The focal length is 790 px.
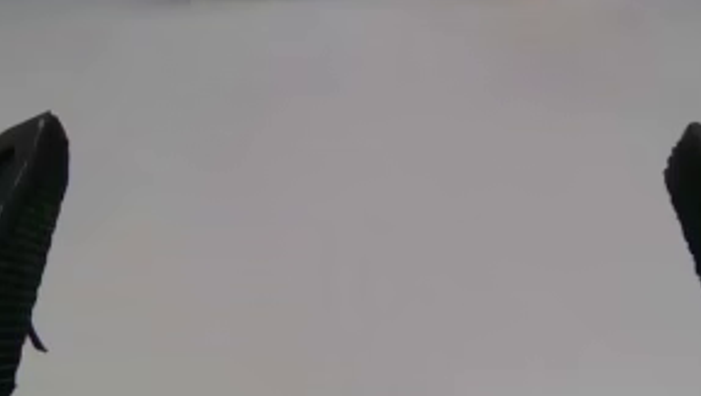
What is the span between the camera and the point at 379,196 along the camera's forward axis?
1.112ft

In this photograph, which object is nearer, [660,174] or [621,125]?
[660,174]

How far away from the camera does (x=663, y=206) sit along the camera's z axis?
0.335 m

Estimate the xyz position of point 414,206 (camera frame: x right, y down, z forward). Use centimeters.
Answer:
(2.6, 0.3, 33.4)

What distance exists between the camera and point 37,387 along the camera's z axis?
0.266 m

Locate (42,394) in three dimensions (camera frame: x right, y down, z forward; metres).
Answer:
(-0.105, 0.067, 0.264)

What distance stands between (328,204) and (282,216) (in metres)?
0.021

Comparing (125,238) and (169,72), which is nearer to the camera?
(125,238)

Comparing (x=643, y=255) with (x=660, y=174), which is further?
(x=660, y=174)

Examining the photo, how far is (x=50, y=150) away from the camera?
0.098m

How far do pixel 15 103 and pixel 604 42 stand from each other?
0.309m

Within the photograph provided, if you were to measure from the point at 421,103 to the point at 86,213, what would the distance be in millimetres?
166

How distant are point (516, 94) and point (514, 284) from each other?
125 millimetres

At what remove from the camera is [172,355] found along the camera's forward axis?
0.906 ft

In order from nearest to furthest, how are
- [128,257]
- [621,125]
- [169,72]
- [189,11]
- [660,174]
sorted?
[128,257] < [660,174] < [621,125] < [169,72] < [189,11]

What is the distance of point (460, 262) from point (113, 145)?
16.9 cm

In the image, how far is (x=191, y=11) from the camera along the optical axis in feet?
1.490

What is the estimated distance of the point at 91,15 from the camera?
452 millimetres

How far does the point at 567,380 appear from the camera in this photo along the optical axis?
273 millimetres

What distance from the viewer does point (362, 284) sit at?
0.991 ft

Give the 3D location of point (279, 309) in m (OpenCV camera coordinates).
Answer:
(-0.027, 0.041, 0.293)

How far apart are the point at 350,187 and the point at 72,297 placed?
123mm

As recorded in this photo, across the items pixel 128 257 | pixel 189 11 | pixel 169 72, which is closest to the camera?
pixel 128 257
